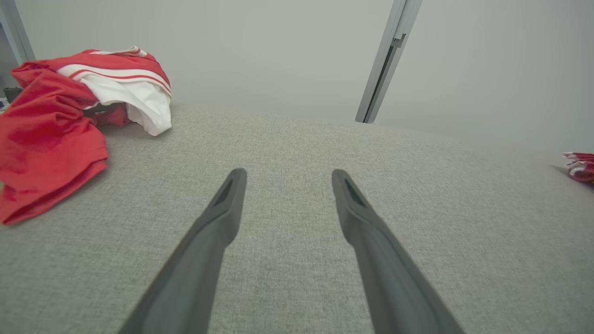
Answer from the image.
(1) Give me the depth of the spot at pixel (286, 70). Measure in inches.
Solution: 25.2
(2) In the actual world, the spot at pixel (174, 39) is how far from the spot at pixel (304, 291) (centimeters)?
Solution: 68.6
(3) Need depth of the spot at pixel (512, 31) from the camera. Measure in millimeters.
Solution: 575
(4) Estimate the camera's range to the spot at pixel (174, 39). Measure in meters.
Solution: 0.594
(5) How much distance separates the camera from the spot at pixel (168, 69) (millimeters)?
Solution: 635
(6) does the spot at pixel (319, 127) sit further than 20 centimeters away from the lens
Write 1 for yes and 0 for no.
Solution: 1
